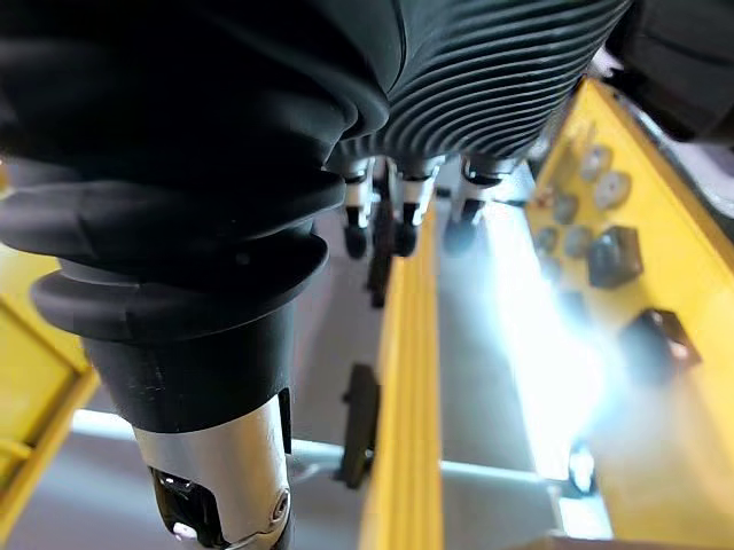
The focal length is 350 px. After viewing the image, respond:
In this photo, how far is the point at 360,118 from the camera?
2.72 inches

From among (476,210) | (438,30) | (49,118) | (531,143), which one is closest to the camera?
(49,118)

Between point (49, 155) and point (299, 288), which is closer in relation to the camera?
point (49, 155)

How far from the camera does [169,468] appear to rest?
0.077m

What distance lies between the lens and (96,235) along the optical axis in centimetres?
4.7

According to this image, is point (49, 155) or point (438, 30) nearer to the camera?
point (49, 155)

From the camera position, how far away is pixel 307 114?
5.4cm

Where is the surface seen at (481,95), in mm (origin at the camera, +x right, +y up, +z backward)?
(31, 49, -86)

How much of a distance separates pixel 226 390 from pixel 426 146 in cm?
8.8

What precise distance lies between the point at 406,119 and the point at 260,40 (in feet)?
0.200

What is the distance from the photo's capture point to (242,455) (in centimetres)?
8.1

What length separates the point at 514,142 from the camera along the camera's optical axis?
0.105 metres

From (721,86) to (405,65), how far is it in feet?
1.036

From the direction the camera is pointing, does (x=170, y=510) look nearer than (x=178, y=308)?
No

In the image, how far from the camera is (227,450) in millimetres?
79

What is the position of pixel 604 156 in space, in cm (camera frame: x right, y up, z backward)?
(60.4, 32.8, -84.3)

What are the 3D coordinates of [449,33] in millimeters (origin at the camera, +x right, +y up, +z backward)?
(17, 49, -66)

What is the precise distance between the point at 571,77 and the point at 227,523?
13.4 centimetres

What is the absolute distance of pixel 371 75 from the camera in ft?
0.184

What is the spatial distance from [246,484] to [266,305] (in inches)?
2.01

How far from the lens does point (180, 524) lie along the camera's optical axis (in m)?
0.082

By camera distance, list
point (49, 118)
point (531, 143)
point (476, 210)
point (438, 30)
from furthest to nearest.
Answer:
point (476, 210) > point (531, 143) > point (438, 30) > point (49, 118)

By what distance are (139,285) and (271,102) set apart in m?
0.035
